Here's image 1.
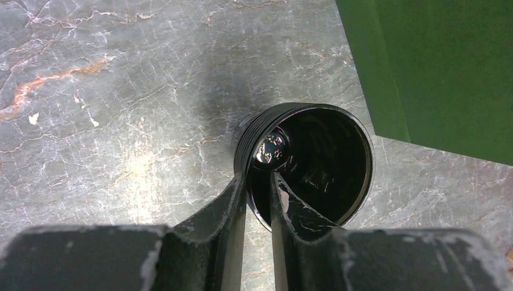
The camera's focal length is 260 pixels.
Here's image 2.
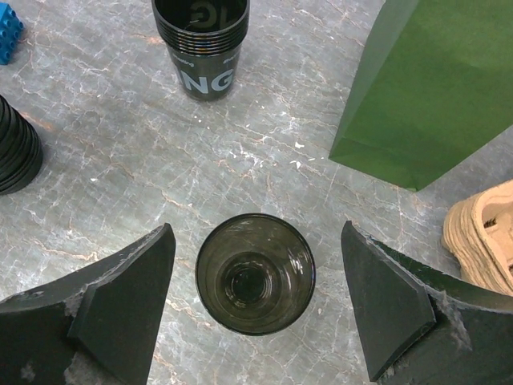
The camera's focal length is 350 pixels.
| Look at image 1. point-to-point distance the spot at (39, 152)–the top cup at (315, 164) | 9.7 in |
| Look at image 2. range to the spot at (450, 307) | 2.6 in |
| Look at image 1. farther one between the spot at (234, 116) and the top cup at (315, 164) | The spot at (234, 116) |
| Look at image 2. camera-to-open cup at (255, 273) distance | 13.4 in |
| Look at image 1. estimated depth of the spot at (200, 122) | 10.5 in |
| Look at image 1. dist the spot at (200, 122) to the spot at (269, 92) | 3.2 in |
